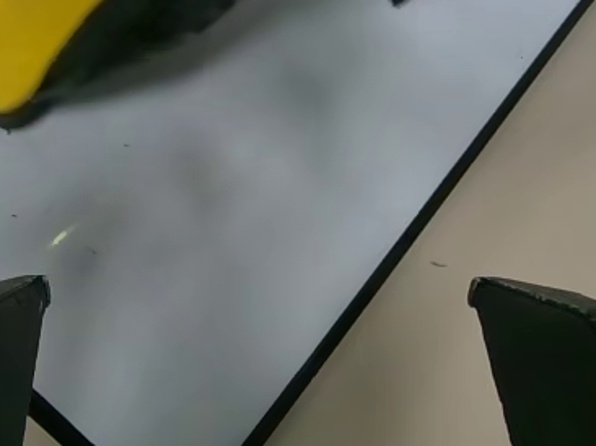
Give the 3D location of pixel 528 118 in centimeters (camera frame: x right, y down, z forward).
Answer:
(6.9, -3.2, 20.8)

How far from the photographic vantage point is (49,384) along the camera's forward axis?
131 mm

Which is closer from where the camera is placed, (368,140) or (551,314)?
(551,314)

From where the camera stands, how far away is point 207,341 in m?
0.152

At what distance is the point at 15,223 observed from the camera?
0.134 meters

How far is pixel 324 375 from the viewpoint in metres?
0.163

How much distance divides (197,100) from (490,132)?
9.3 cm

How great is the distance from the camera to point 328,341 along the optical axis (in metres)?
0.166

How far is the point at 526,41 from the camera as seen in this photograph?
22.0 centimetres

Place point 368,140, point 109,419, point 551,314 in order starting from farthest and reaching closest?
point 368,140 > point 109,419 > point 551,314

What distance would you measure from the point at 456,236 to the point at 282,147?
5.6 cm

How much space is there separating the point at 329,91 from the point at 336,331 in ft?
0.213

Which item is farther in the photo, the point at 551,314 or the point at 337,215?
the point at 337,215

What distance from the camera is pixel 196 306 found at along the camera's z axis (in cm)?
15.3

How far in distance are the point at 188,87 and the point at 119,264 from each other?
0.158 feet

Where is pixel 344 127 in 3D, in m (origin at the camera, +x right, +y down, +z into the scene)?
(0.012, -0.026, 0.181)

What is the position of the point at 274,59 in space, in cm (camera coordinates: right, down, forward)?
(-0.7, -4.3, 17.2)

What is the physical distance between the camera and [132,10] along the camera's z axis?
130 mm

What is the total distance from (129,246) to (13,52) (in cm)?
4.9

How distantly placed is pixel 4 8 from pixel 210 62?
5.3 centimetres

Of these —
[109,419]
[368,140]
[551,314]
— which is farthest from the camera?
[368,140]

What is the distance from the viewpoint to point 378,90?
0.617 feet
